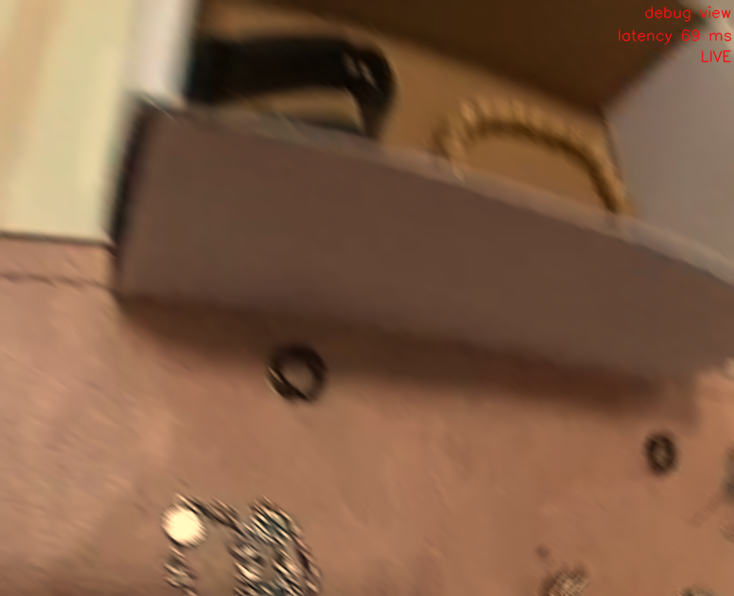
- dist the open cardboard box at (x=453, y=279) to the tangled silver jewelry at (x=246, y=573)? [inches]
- about 2.9 in
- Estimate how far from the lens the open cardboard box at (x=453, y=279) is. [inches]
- about 5.2 in
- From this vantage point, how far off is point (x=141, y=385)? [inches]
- about 5.3 in
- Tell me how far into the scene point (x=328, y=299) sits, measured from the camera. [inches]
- about 5.6 in
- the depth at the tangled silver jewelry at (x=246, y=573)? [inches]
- about 5.1 in
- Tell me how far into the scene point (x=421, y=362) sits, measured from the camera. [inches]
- about 6.6 in
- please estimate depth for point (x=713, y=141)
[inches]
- about 8.1 in
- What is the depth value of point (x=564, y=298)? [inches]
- about 5.5 in
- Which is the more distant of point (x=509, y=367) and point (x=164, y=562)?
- point (x=509, y=367)
